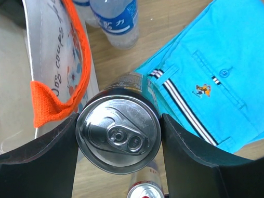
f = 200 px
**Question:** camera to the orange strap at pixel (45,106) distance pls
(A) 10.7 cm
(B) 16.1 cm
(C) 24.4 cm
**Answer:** B

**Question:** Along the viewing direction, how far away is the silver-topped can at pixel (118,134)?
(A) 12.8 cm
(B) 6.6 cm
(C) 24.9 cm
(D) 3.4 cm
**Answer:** A

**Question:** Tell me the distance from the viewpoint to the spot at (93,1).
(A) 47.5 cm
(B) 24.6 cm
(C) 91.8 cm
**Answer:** B

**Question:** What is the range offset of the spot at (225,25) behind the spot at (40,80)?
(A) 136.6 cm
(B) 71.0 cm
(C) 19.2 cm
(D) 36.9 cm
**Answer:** C

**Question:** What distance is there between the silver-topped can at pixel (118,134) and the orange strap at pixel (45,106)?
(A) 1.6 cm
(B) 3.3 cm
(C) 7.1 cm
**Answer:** C

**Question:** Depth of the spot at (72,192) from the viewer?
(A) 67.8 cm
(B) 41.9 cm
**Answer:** B

